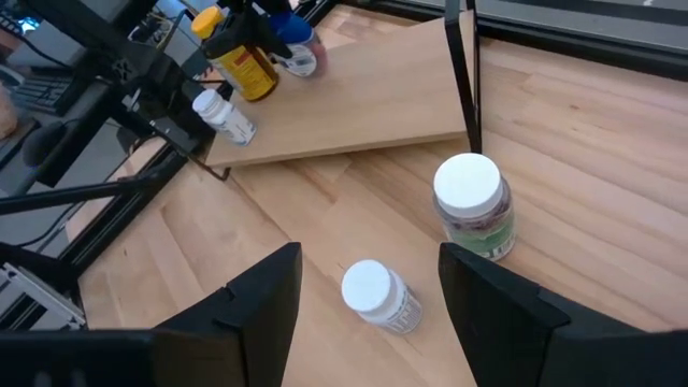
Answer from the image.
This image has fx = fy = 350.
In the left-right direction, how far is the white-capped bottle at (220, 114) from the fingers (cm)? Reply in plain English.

Roughly 17.8 cm left.

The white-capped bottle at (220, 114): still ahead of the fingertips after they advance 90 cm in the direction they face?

No

